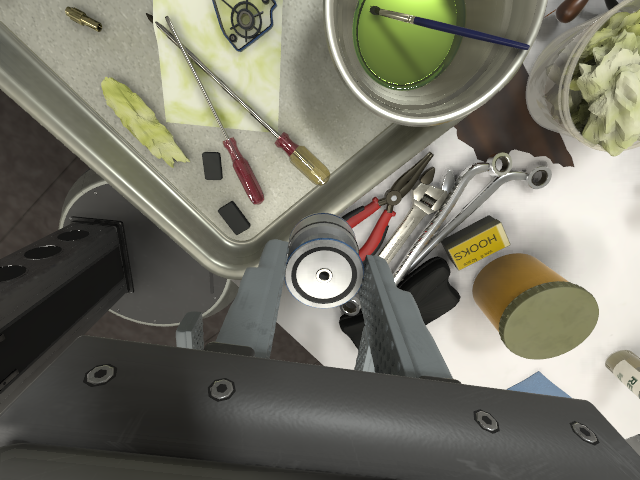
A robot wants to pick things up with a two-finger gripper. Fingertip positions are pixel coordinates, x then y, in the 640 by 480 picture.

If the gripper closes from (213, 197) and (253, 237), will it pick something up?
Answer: Yes

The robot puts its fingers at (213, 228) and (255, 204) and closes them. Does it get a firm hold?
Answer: No

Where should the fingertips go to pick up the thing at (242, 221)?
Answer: [[220, 225], [249, 210]]

